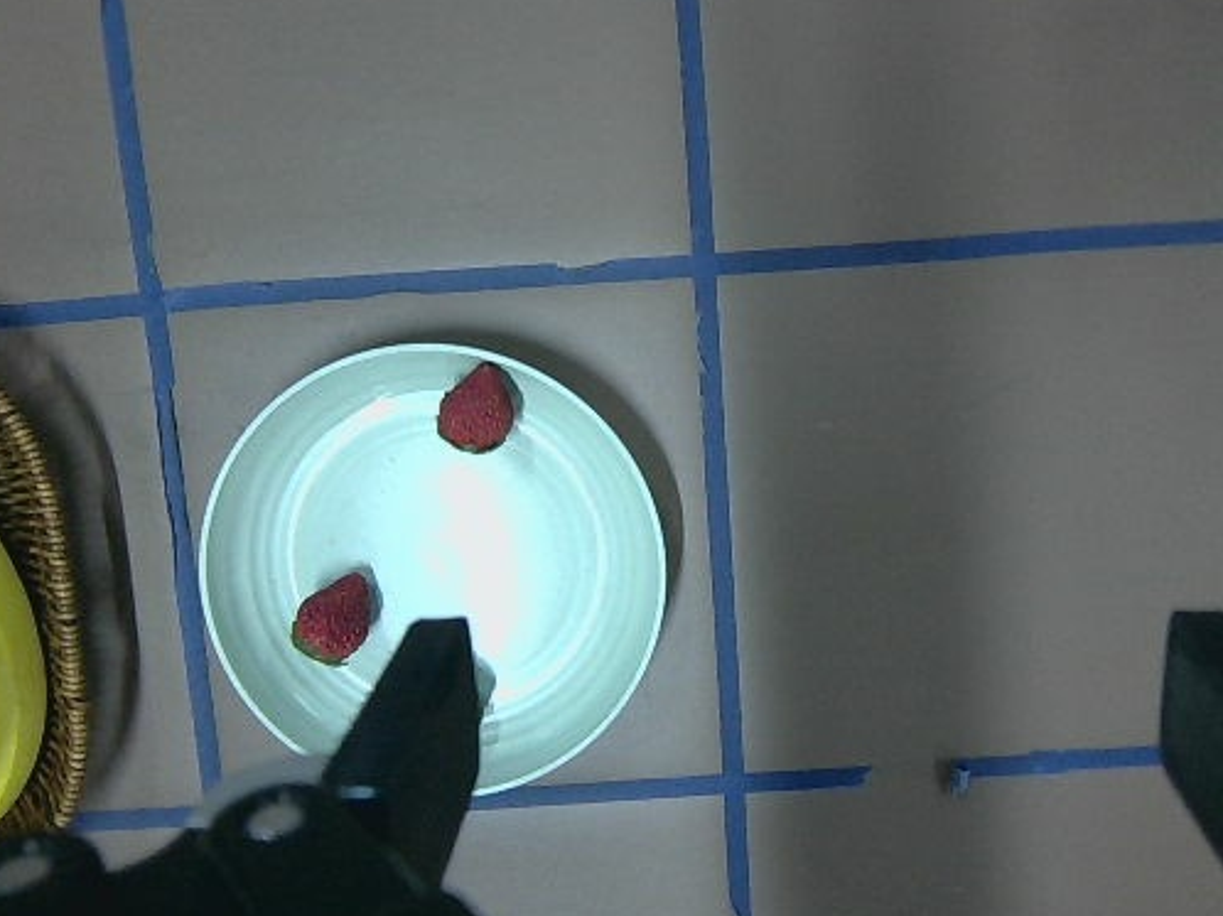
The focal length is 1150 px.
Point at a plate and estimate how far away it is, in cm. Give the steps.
Position in the image: (553, 524)
Endpoints: (206, 506), (663, 615)
Apparent size = √((663 − 206)² + (615 − 506)²) = 470 px
Physical size ≈ 19.7 cm
Distance from the camera = focal length × physical size ÷ apparent size = 1150 × 19.7 ÷ 470 = 48.2 cm
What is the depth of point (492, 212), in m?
0.490
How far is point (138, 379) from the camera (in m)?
0.498
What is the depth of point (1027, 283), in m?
0.498
